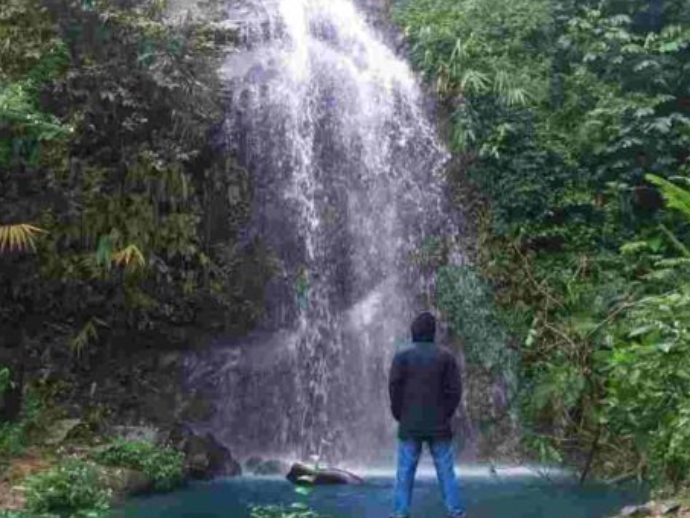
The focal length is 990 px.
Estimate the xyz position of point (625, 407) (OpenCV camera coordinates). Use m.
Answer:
(2.41, 1.28, 8.40)

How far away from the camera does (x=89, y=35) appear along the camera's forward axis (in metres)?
13.0

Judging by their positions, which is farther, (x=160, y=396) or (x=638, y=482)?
(x=160, y=396)

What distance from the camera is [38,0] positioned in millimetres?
13067

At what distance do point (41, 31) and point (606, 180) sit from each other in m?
7.83

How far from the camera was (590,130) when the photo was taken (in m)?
13.6

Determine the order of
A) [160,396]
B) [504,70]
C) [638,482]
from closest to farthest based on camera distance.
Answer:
1. [638,482]
2. [160,396]
3. [504,70]

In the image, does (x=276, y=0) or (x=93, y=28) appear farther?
(x=276, y=0)

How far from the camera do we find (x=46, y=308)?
12.5m

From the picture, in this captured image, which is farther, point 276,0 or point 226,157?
point 276,0

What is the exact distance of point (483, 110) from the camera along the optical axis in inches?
544

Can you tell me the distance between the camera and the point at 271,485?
10305 mm

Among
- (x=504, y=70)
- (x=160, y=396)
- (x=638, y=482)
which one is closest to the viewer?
(x=638, y=482)

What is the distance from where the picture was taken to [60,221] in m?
12.2

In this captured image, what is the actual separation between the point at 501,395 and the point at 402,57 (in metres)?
5.71

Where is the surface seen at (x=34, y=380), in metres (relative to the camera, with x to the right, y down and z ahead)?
(-3.71, 1.45, 11.95)

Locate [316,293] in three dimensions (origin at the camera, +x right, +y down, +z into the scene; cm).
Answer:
(-37, 44, 1267)

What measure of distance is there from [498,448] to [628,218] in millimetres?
3918

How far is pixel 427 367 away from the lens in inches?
267

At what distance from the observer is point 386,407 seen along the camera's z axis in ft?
39.2

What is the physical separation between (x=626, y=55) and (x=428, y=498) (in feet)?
25.9

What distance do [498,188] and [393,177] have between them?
144 centimetres

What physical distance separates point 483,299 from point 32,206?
224 inches
